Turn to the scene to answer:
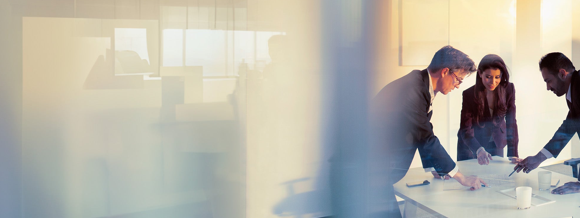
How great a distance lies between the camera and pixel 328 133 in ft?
7.16

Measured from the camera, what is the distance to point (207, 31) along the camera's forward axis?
73.7 inches

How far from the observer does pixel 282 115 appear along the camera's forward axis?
2.14m

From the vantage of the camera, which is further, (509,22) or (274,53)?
(274,53)

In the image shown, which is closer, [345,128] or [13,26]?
[13,26]

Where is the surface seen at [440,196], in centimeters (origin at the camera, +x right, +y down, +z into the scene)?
(65, 37, 169)

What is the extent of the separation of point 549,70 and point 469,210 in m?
0.70

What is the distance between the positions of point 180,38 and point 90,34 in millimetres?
351

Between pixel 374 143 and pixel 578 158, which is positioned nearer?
pixel 578 158

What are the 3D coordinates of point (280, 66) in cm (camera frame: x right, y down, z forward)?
(-5, -23, 213)

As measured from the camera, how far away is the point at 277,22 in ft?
6.89

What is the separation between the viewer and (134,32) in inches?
67.7

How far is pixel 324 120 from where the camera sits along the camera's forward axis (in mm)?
2166

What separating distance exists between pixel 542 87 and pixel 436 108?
45cm

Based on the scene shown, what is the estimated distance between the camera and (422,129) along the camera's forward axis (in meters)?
1.96

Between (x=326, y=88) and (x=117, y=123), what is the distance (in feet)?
3.42

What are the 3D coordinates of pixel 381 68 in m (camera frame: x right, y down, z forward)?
(0.47, -0.21, 2.07)

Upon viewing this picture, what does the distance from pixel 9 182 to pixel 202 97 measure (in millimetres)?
826

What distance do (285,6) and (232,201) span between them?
103 centimetres

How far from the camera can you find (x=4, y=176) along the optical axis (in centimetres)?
158

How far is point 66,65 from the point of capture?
1617 millimetres
